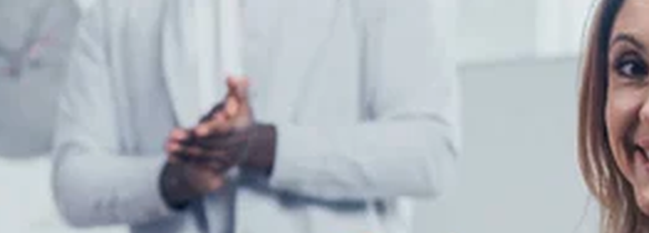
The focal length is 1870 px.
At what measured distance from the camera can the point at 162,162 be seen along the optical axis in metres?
3.49

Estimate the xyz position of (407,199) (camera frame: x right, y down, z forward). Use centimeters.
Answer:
(17, 17, 385)

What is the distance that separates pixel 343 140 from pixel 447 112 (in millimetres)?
205

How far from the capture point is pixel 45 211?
13.0 feet

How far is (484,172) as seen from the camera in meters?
4.12

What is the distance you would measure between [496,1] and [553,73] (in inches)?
9.2

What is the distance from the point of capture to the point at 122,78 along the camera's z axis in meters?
3.61

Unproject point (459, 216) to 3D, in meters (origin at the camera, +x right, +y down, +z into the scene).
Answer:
(0.30, 0.22, 4.12)

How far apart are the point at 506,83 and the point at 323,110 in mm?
686

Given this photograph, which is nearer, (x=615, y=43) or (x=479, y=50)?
(x=615, y=43)

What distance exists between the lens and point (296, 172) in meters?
3.43

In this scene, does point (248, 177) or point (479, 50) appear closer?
point (248, 177)

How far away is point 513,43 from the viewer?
4.11m

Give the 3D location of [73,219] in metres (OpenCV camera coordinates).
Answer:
(-0.50, 0.20, 3.67)

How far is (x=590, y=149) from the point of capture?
158cm

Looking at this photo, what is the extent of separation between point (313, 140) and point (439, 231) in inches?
30.5

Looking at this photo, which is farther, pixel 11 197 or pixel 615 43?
pixel 11 197

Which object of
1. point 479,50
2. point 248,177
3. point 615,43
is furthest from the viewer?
point 479,50

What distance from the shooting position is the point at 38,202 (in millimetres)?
3957

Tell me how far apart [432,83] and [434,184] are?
192 millimetres

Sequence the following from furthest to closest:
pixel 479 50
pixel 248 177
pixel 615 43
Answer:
pixel 479 50
pixel 248 177
pixel 615 43

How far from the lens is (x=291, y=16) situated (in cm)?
355

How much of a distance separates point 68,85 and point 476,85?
935mm
